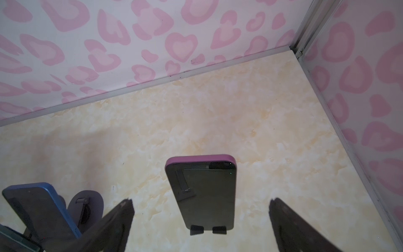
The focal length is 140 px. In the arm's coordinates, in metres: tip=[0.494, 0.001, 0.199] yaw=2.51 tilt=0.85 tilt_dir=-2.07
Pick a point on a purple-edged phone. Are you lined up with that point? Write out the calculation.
Purple-edged phone: pixel (204, 174)
Where the gripper would land if lowered vertically: (207, 198)
Gap right in the picture ≈ 0.000 m
Gap up in the picture ≈ 0.022 m
Picture right, in the arm's axes = (cos(yaw), sin(yaw)) = (cos(2.51), sin(2.51)) = (-0.807, 0.590)
Picture up, in the arm's axes = (-sin(yaw), cos(yaw)) = (-0.590, -0.807)
Move = gap right × picture right + gap up × picture up = 0.000 × (-0.807, 0.590) + 0.022 × (-0.590, -0.807) = (-0.013, -0.018) m
Target = tip + move = (0.494, 0.001) + (-0.013, -0.018) = (0.481, -0.017) m
Distance to move = √((-0.013)² + (-0.018)²) = 0.022 m
Lined up (within 0.02 m)? 0.022 ≥ 0.02, so no
